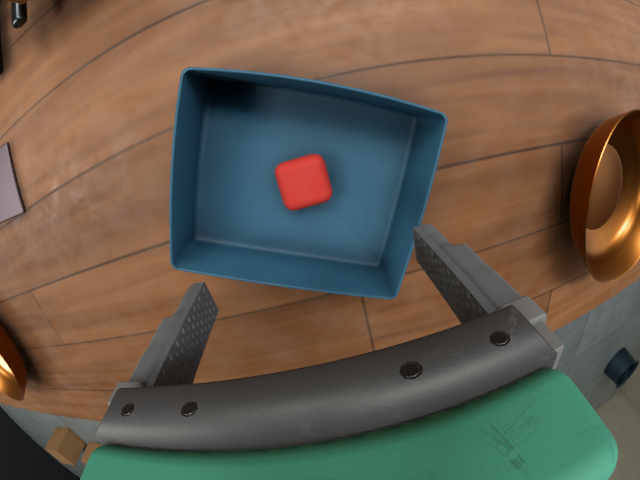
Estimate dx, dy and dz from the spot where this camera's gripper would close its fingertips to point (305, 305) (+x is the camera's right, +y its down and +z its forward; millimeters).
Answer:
(-13, 65, 212)

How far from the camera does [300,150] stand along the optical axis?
28.7 centimetres

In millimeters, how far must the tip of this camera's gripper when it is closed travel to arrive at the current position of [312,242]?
175

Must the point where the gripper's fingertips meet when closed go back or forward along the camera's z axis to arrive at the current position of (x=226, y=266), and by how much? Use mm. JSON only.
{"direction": "forward", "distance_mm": 127}

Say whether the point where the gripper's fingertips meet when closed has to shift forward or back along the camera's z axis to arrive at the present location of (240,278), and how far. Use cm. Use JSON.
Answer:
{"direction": "forward", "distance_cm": 11.4}

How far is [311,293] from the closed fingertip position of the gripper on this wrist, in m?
0.211

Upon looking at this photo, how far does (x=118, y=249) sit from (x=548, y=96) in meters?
0.581

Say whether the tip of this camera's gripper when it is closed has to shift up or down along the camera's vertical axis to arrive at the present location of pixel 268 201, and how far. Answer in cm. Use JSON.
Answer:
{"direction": "up", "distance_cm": 5.6}

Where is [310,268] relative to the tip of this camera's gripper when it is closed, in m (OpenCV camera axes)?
(-0.005, 0.013, 0.157)

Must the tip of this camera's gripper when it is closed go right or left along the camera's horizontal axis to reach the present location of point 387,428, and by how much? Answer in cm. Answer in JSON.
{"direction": "right", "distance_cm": 1.8}

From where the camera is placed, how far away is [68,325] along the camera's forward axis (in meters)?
0.366

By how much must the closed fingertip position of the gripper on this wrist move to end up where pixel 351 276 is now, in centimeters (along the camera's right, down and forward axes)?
(3.8, 2.2, 15.7)

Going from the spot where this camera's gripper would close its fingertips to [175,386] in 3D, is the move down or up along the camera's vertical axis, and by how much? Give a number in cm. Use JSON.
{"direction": "down", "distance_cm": 2.1}

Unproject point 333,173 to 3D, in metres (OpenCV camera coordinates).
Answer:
(0.014, -0.067, 0.298)

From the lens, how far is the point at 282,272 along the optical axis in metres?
0.290

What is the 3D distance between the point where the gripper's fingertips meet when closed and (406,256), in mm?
145

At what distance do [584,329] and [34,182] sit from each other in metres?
3.063

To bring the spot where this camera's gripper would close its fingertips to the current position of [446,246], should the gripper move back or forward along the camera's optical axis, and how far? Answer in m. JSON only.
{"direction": "back", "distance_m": 0.035}

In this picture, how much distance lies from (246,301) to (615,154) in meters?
0.599

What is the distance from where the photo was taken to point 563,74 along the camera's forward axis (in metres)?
0.257
